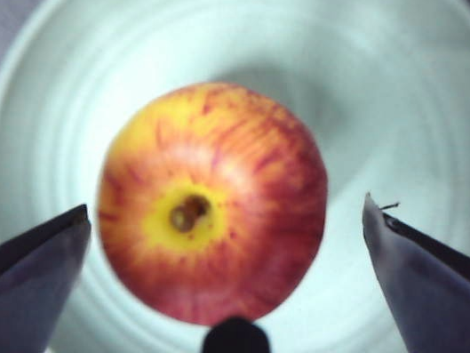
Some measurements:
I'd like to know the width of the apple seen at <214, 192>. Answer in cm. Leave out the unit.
6.4

